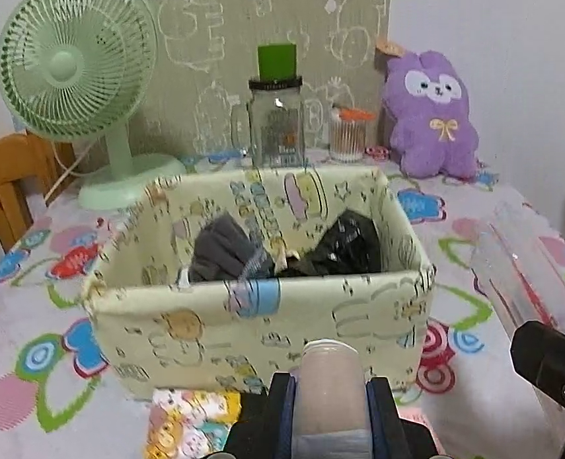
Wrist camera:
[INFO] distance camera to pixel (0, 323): 33.1 cm
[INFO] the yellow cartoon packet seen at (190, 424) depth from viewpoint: 20.7 cm
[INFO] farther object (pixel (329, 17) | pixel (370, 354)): pixel (329, 17)
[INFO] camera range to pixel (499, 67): 61.8 cm
